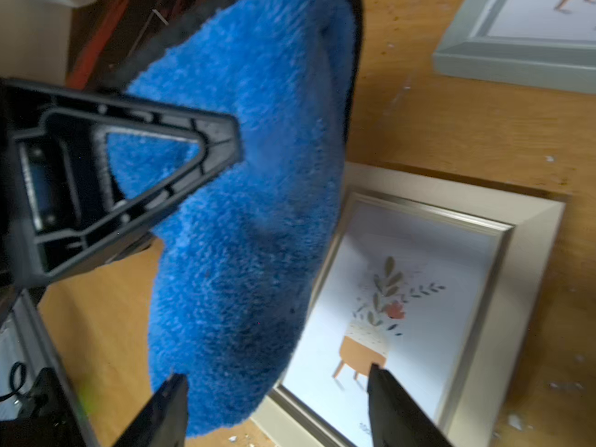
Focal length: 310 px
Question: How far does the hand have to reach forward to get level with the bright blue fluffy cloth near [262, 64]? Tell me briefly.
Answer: Close to 1.7 in.

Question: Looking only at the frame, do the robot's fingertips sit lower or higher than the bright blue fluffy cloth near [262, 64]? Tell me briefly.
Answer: The robot's fingertips are lower in the frame.

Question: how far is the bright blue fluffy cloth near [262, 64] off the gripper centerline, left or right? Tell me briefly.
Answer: My estimate is 0.2 in left.

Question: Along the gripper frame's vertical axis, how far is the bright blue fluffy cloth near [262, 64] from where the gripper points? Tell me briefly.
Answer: Move 3.3 in up.

